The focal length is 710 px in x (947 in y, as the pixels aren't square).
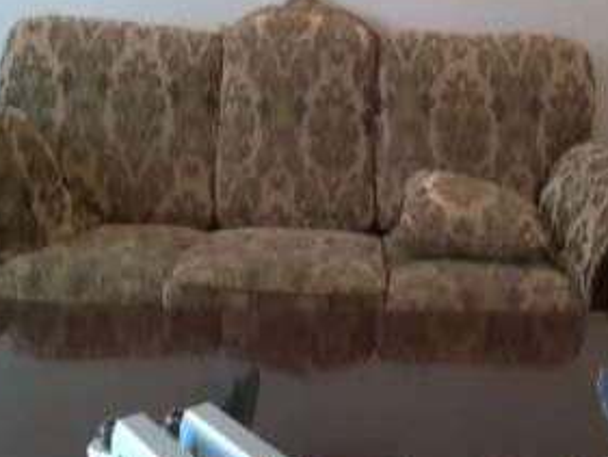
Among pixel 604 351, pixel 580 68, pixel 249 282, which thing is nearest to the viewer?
pixel 604 351

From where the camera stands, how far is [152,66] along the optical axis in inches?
97.39

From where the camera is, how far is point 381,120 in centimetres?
241.2

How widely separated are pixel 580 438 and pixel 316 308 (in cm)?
63.0

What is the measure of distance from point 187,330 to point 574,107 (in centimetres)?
155.5

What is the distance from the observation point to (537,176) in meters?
2.327

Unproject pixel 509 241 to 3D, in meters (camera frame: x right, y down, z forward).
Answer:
(0.576, 0.026, 1.924)

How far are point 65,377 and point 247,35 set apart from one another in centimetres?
147.3

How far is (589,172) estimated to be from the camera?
2.024m

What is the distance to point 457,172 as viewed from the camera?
7.680 feet

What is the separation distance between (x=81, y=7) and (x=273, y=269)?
1364 mm

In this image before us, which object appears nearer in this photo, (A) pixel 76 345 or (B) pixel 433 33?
(A) pixel 76 345

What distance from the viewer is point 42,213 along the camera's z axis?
215.7 centimetres

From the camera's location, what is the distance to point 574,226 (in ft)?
6.362

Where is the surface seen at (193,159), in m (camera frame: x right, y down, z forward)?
(-0.370, -0.182, 2.448)

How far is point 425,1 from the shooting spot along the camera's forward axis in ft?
8.671

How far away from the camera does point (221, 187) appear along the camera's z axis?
2437 millimetres

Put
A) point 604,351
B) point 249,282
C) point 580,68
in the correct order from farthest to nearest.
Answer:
point 580,68 > point 249,282 > point 604,351

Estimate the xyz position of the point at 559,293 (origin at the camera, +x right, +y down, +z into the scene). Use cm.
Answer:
(67.5, 12.9, 180.8)

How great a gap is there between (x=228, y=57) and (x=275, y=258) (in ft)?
2.494

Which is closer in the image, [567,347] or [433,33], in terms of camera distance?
[567,347]

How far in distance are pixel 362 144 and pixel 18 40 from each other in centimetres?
121.1

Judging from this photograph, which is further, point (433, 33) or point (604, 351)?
point (433, 33)
